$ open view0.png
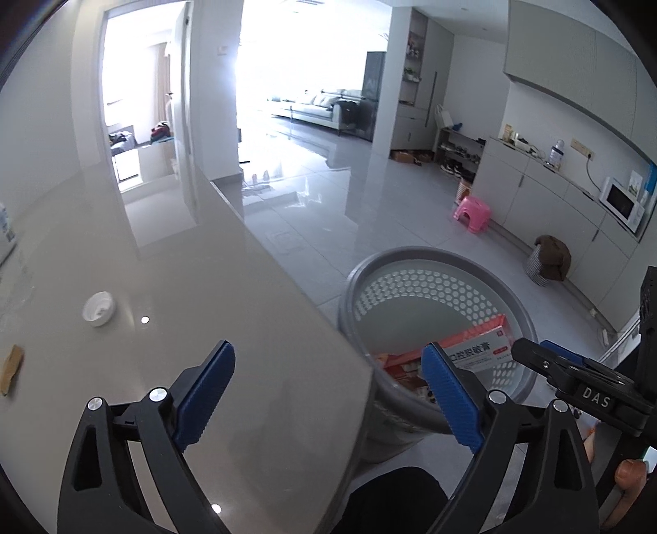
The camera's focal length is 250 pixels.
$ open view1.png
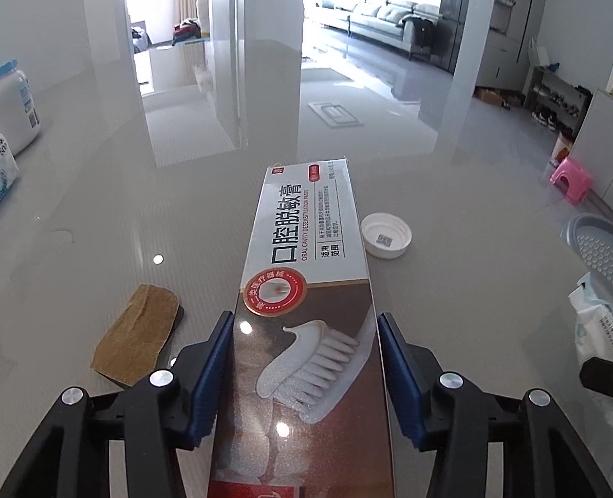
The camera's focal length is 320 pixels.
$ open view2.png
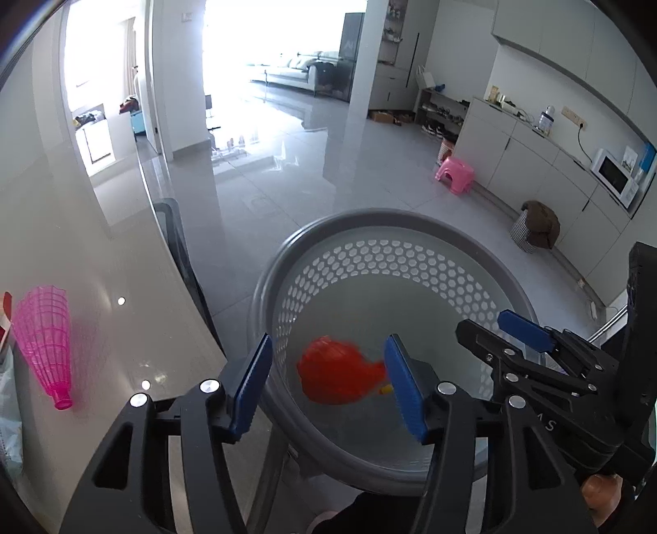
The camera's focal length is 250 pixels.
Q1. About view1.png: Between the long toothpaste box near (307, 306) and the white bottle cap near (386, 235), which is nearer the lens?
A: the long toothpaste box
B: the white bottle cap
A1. A

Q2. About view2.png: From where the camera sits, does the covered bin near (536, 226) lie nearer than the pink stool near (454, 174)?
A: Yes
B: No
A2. A

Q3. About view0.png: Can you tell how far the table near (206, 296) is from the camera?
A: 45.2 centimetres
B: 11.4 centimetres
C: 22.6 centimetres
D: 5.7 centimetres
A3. C

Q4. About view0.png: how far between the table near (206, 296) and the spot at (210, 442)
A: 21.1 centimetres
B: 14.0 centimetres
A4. B

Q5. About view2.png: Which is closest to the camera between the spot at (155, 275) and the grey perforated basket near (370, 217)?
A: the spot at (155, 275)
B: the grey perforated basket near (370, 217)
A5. A

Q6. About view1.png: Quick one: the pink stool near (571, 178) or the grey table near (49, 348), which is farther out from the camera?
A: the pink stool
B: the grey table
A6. A

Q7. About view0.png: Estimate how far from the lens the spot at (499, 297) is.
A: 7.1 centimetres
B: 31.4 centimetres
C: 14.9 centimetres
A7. B

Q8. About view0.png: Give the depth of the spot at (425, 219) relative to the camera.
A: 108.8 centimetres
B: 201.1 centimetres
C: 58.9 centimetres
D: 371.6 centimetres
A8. B

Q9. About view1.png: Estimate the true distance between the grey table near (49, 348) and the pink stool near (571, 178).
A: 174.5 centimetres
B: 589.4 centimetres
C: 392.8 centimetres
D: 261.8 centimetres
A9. D

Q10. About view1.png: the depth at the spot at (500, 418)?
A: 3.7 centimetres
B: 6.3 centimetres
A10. B

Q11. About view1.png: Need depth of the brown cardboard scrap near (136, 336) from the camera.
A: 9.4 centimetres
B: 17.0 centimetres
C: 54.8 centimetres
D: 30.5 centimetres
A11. B

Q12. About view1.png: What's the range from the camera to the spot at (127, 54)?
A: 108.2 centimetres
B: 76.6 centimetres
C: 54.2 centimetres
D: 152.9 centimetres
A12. D

